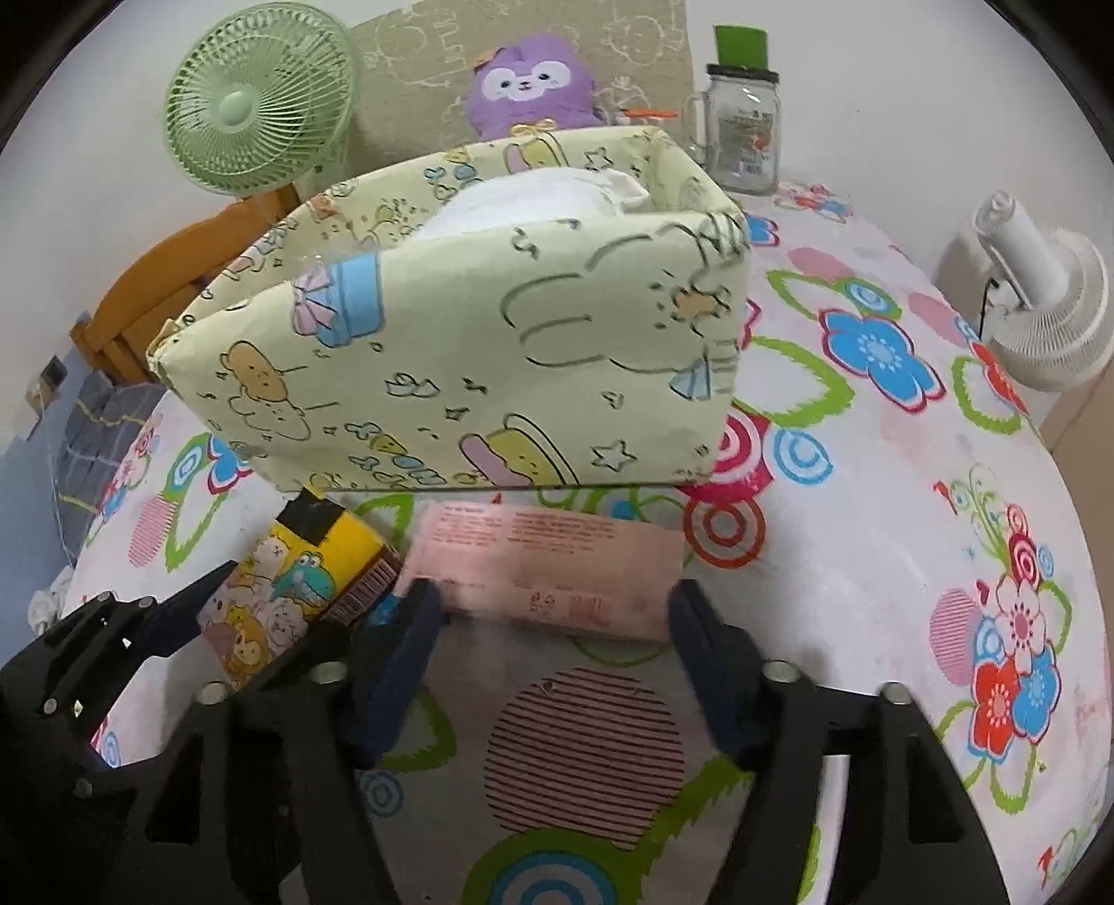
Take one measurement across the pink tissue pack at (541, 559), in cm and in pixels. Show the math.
Physical size ≈ 3.6 cm
Edge pixels: (532, 622), (549, 509)
Size in the image = √((549 − 532)² + (622 − 509)²) = 114 px
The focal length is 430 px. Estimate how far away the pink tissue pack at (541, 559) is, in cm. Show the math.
Distance from the camera = focal length × physical size ÷ size in the image = 430 × 3.6 ÷ 114 = 13.6 cm
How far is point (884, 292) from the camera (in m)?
0.211
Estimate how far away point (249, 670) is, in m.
0.100
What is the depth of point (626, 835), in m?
0.087
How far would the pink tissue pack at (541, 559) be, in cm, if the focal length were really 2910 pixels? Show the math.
Distance from the camera = focal length × physical size ÷ size in the image = 2910 × 3.6 ÷ 114 = 91.9 cm
